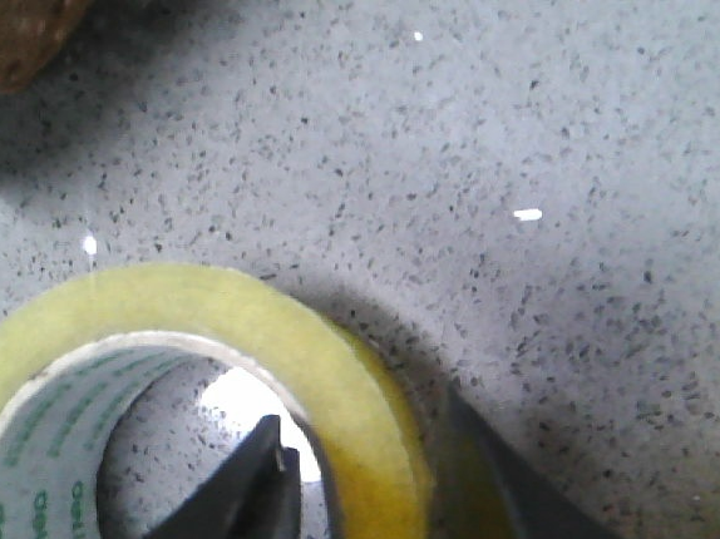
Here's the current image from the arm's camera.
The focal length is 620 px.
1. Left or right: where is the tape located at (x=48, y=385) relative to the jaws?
Left.
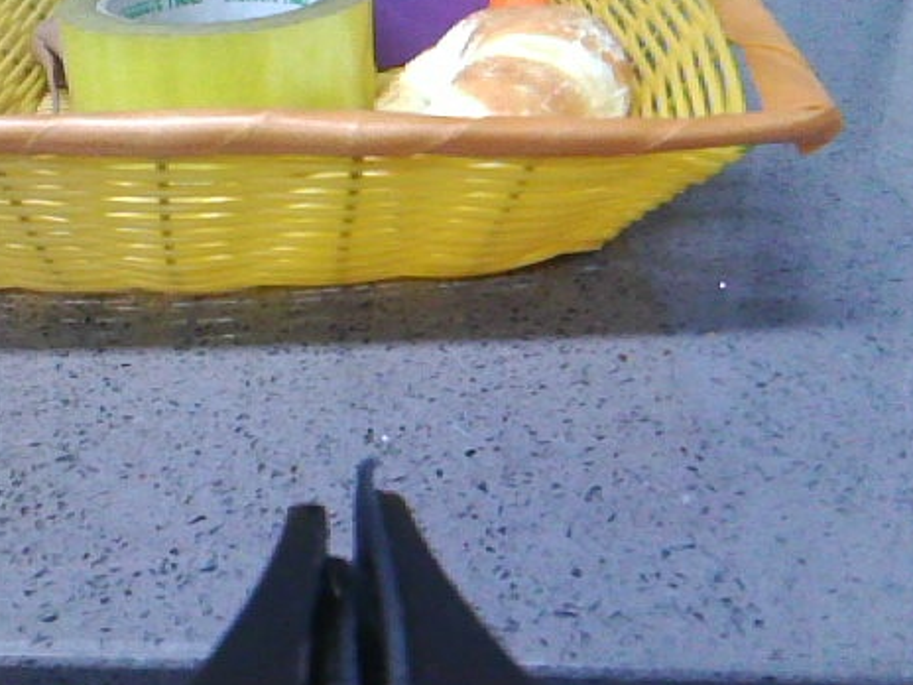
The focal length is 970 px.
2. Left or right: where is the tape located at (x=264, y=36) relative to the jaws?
Left.
